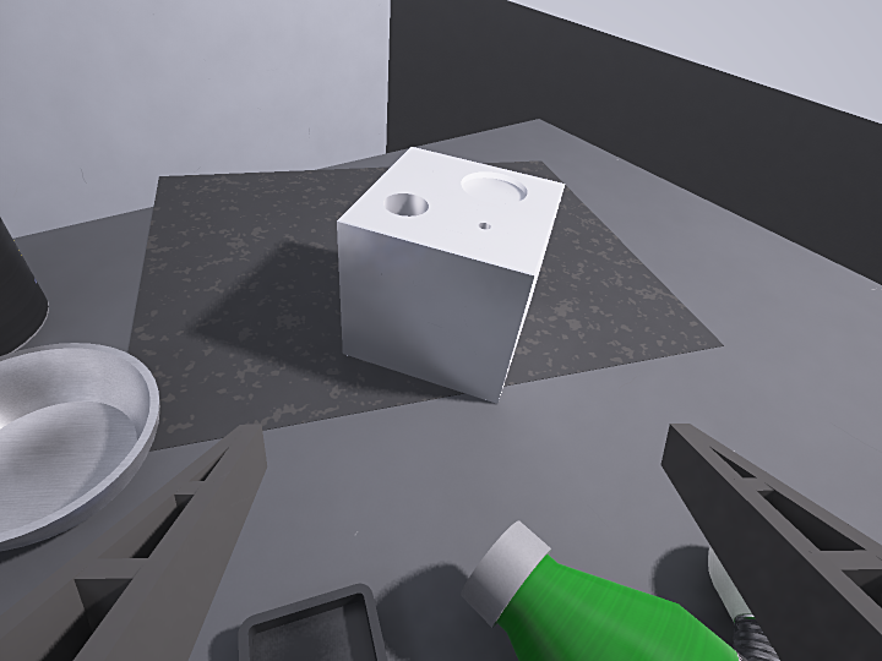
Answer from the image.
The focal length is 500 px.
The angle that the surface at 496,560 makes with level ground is 21 deg.
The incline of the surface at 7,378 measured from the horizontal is 68 deg.
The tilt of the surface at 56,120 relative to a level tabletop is 90 deg.
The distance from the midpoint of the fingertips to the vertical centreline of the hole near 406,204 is 5 inches.
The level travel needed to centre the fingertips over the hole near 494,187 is 6 inches.
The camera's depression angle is 43 deg.
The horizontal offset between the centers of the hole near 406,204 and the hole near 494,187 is 2 inches.
